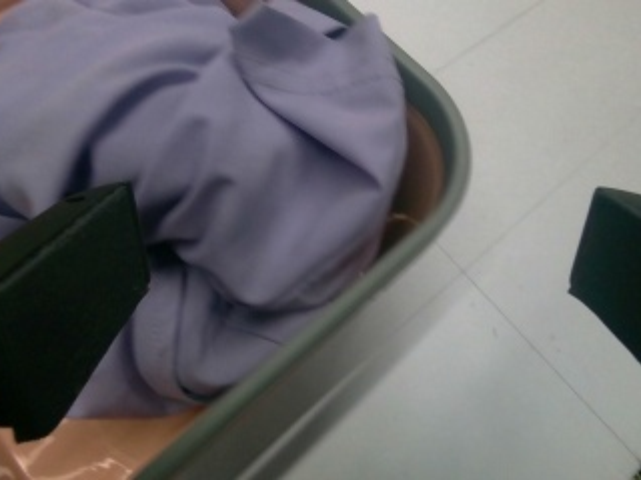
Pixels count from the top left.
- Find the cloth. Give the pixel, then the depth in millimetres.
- (207, 181), 112 millimetres
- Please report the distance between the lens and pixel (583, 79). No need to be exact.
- About 248 millimetres.
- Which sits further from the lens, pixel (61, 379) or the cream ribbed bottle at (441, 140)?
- Not in view.
